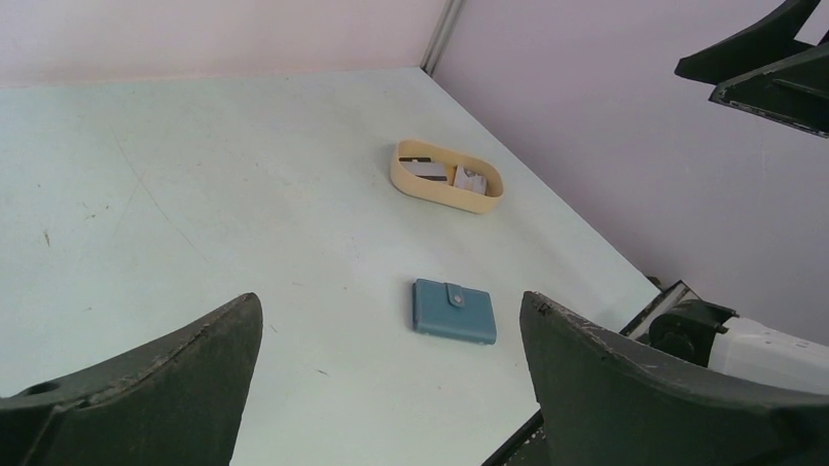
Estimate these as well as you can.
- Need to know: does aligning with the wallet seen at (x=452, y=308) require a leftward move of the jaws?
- no
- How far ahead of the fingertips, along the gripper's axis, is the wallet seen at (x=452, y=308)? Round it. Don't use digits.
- eight inches
